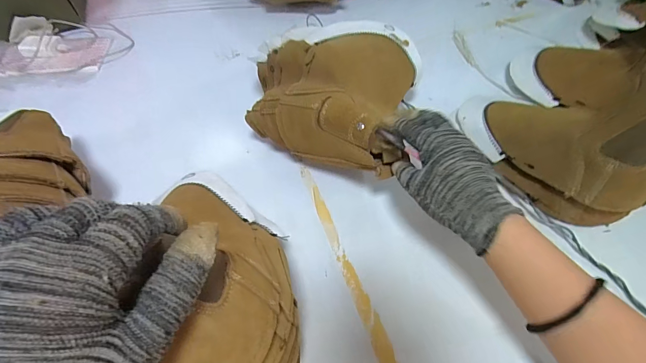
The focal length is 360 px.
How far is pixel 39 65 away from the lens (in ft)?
2.190

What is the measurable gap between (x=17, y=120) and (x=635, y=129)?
0.677 metres

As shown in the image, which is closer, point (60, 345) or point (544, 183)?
point (60, 345)

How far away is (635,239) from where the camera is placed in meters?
0.419

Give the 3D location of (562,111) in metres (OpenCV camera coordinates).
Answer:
(0.301, -0.088, 0.457)

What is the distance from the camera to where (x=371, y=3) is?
815 millimetres

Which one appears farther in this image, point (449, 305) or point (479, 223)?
point (449, 305)

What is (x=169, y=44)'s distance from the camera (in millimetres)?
716

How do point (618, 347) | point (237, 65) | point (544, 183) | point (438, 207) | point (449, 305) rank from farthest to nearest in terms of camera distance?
point (237, 65)
point (544, 183)
point (449, 305)
point (438, 207)
point (618, 347)

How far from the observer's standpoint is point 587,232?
0.429m

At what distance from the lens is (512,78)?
1.959 feet

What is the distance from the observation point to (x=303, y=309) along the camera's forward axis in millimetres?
374

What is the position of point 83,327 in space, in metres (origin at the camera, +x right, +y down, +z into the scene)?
(-0.090, 0.055, 0.136)

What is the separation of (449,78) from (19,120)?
0.623 m

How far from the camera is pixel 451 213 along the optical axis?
32.7cm

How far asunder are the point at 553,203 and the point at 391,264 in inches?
8.32

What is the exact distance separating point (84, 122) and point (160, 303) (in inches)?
20.37

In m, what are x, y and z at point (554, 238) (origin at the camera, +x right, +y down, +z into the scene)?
(0.273, 0.067, 0.428)

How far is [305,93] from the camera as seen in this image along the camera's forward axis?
0.437 metres

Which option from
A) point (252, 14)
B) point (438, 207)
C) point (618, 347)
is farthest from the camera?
point (252, 14)

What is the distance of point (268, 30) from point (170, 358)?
68.3cm

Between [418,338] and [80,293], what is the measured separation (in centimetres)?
31.3

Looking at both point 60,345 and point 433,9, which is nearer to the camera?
point 60,345
